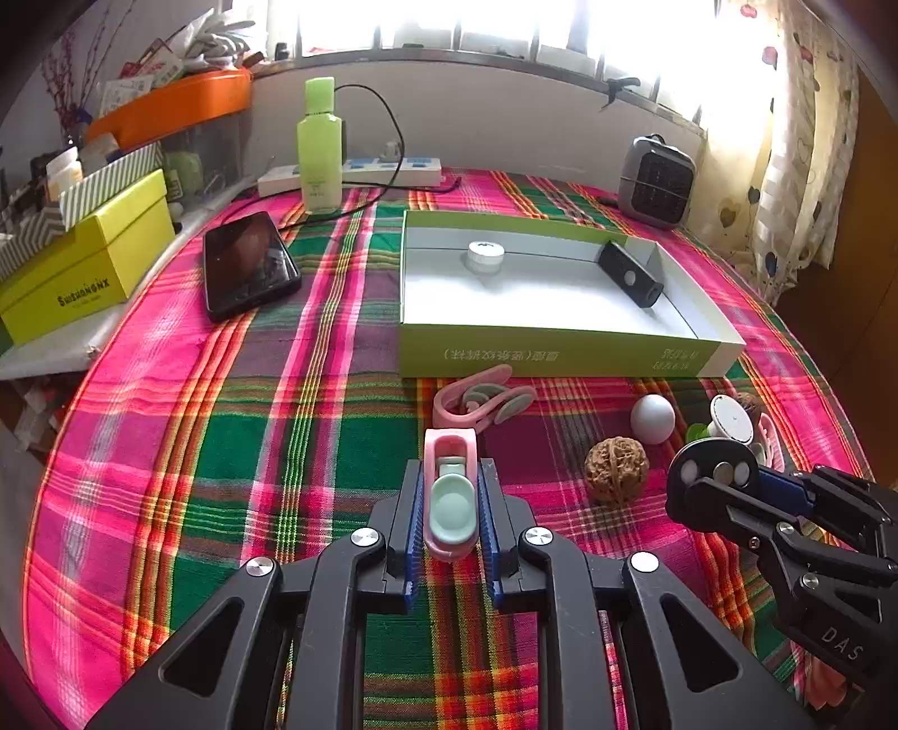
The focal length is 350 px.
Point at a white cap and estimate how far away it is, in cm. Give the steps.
Pixel: (484, 254)
Opposite edges: (467, 255), (502, 260)
Size in pixels = sqrt((502 - 467)^2 + (260 - 255)^2) = 35 px
True size: about 2.6 cm
Depth = focal length * true size / size in pixels = 350 * 2.6 / 35 = 26.0 cm
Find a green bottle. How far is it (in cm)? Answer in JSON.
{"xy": [319, 132], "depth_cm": 26.0}
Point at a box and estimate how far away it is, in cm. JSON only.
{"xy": [550, 315], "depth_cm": 22.6}
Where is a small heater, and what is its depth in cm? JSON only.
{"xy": [659, 173], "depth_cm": 36.0}
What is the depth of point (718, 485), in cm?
10.1
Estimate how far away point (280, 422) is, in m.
0.155
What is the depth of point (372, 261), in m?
0.253
